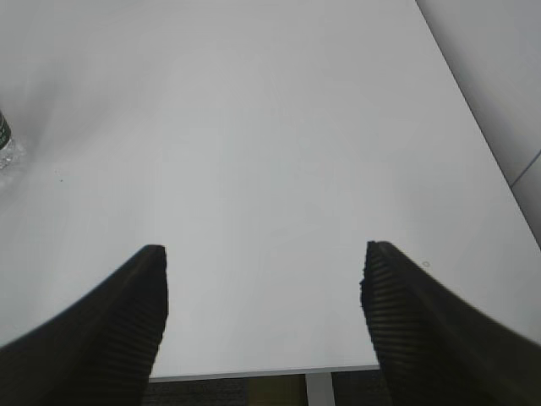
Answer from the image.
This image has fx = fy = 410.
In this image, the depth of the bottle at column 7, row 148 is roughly 43.0 cm.
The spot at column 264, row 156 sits 45.3 cm from the camera.
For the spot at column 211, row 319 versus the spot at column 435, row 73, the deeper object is the spot at column 435, row 73.
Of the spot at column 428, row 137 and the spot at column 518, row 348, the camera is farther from the spot at column 428, row 137.
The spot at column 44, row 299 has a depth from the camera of 36.7 cm.
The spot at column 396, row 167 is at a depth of 43.5 cm.
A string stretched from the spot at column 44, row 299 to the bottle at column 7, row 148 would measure 16.9 cm.
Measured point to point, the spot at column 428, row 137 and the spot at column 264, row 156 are 18.1 cm apart.
